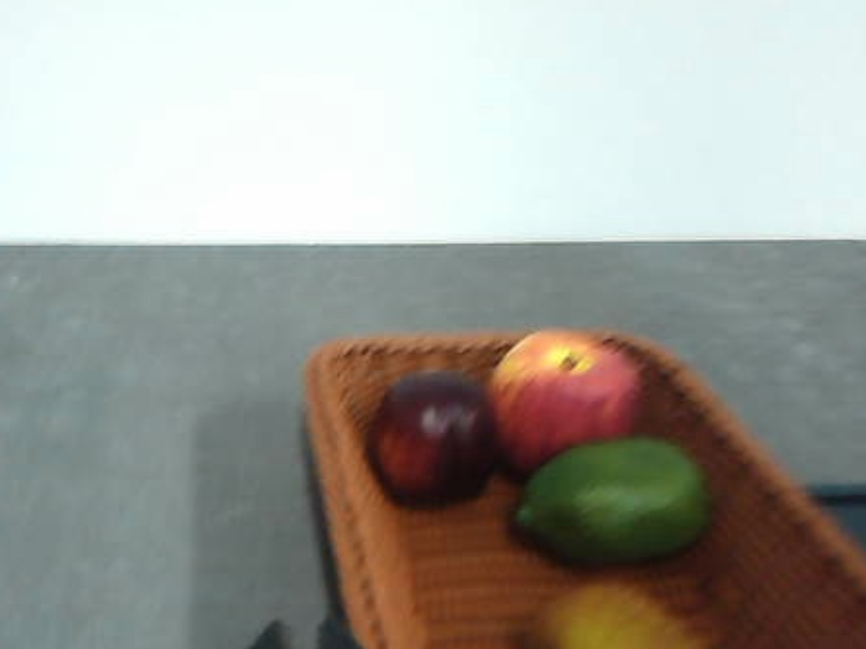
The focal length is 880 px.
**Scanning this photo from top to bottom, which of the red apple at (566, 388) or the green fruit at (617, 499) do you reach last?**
the green fruit

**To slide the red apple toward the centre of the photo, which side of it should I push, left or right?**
right

